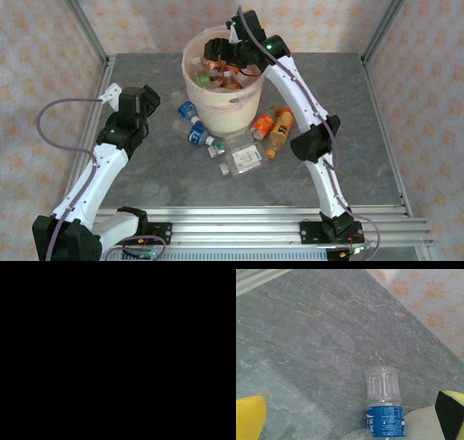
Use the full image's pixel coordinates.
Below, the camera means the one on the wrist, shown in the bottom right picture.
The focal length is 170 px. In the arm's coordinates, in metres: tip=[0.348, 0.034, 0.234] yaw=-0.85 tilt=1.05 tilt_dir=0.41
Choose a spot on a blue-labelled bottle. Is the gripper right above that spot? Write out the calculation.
Blue-labelled bottle: at (385, 406)
Going straight down, the gripper lands at: (285, 423)
Error right in the image ≈ 0.147 m
Error up in the image ≈ 0.025 m
Image right, in the arm's axes = (cos(yaw), sin(yaw)) = (cos(-0.85), sin(-0.85)) = (0.660, -0.751)
Image up, in the arm's axes = (-sin(yaw), cos(yaw)) = (0.751, 0.660)
Move = error right × image right + error up × image up = 0.147 × (0.660, -0.751) + 0.025 × (0.751, 0.660) = (0.116, -0.094) m
Target = tip + move = (0.348, 0.034) + (0.116, -0.094) = (0.464, -0.060) m
Length of the move = √(0.116² + (-0.094)²) = 0.149 m
Lined up (within 0.02 m)? 0.149 ≥ 0.02, so no
